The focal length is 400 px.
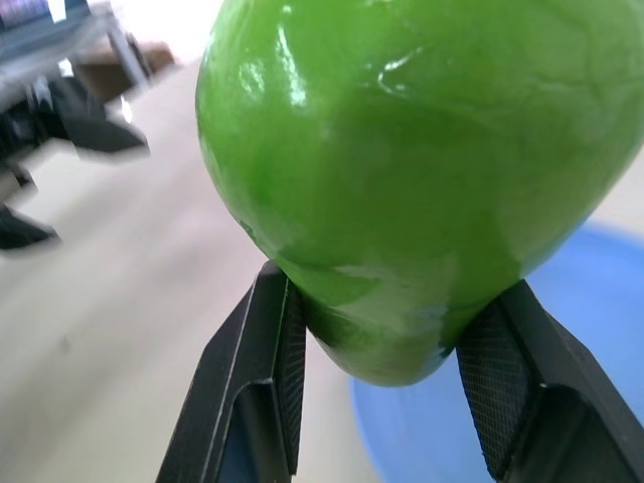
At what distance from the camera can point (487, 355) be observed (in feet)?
0.23

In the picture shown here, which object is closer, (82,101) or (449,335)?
(449,335)

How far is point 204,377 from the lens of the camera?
6.1cm

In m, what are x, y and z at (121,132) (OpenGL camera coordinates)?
(-0.119, 0.066, -0.240)

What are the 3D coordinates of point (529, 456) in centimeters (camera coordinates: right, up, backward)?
(3.4, -3.5, -6.3)

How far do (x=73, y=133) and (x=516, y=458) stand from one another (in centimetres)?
26.8

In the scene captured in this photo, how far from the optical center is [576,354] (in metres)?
0.06

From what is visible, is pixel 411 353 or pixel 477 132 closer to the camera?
pixel 477 132

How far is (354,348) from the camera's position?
7.7cm

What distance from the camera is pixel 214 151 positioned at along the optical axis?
0.199ft

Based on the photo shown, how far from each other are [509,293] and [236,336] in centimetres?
4.7

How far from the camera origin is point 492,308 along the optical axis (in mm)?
68

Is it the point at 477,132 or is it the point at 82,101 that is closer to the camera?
the point at 477,132

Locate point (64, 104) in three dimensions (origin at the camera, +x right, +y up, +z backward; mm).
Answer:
(-152, 82, -237)

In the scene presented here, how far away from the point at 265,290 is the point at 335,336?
17mm

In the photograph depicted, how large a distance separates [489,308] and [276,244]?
0.128ft

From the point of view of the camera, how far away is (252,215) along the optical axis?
6.1cm

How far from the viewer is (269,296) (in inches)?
2.69

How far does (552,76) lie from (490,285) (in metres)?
0.03

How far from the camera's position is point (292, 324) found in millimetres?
67

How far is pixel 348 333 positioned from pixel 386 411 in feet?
0.43

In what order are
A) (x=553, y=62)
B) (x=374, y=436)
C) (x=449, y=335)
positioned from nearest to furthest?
(x=553, y=62) → (x=449, y=335) → (x=374, y=436)

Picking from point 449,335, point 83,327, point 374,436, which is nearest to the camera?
point 449,335
